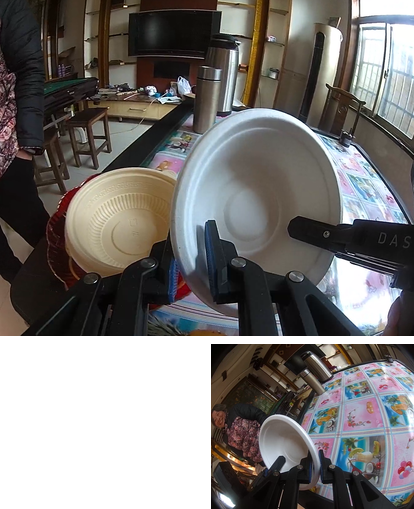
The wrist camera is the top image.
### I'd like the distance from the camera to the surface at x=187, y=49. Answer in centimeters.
207.0

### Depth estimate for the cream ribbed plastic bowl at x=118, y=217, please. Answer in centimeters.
20.6

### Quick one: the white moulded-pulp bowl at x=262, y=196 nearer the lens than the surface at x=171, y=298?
No

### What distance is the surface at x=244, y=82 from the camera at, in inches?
90.8

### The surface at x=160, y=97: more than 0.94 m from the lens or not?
Yes

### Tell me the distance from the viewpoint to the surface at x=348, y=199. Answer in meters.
0.358

